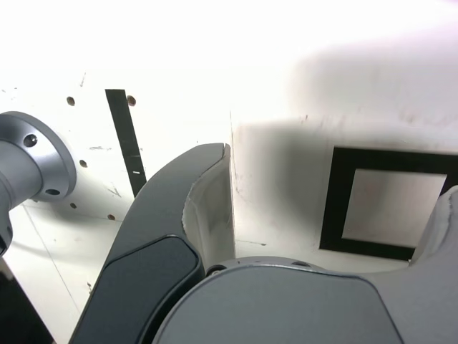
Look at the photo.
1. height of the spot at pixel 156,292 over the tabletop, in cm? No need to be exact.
17
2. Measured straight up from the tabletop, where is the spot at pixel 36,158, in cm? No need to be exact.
2
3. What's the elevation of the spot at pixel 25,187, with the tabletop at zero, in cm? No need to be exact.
4
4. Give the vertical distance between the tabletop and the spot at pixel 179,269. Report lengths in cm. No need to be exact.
17
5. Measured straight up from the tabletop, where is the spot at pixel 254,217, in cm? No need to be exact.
0
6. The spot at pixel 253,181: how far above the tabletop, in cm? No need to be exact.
0
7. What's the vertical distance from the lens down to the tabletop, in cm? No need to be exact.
21
